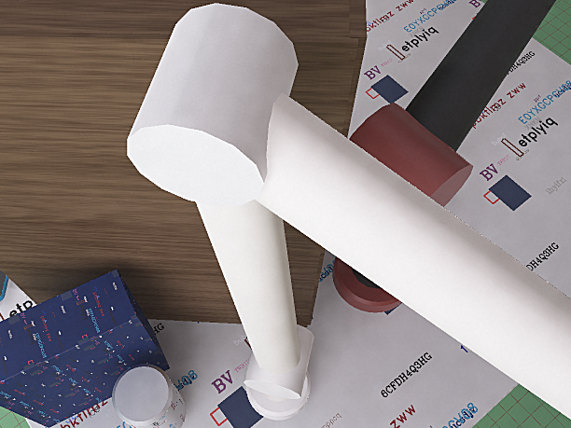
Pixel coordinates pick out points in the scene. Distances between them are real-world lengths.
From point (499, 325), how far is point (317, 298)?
55.5 cm

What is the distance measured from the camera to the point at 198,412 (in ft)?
2.43

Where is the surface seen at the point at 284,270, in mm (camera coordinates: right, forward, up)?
(-1, 401, -38)

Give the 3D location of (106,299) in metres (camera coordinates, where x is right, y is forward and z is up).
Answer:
(-0.178, 0.586, -0.086)

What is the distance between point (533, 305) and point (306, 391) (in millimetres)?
495

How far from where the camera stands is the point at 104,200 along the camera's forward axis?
19.81 inches

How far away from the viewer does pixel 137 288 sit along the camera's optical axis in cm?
69.2

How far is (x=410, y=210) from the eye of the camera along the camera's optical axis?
260 millimetres

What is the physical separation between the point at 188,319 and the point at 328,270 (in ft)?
0.67

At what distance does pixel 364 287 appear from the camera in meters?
0.79

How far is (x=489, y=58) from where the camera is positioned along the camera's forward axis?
0.60 metres

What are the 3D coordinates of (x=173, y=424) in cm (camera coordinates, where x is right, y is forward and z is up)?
(-13.0, 68.4, -24.4)

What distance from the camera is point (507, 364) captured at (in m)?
0.28

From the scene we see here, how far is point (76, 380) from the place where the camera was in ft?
2.10

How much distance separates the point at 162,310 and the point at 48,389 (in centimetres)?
18.1

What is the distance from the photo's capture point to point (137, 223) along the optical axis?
53.9 cm
